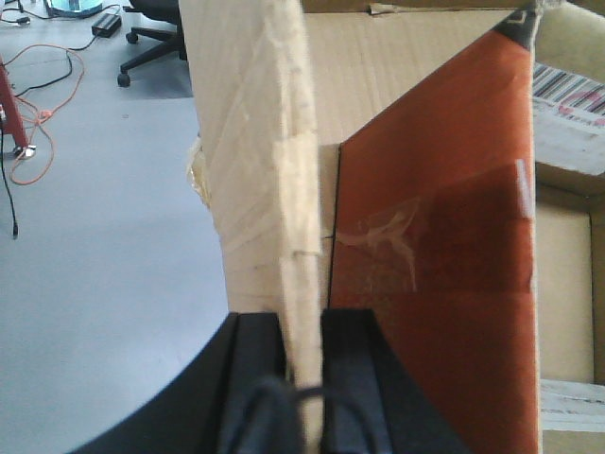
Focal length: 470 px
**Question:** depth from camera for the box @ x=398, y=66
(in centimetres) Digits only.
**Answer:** 32.1

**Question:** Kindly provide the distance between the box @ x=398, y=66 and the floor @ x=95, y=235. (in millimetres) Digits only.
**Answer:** 966

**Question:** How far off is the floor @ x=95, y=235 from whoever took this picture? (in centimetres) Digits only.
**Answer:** 110.9

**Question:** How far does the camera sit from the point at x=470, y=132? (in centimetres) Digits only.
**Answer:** 17.4

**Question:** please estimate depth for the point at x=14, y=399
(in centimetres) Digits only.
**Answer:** 108.5

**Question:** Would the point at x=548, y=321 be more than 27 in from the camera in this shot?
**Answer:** Nope

